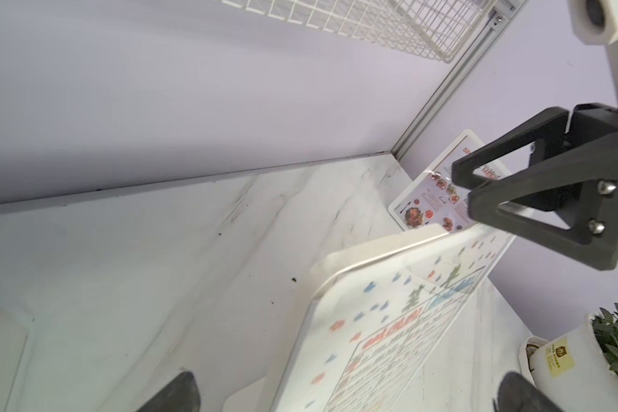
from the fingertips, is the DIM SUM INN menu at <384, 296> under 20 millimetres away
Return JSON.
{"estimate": false}
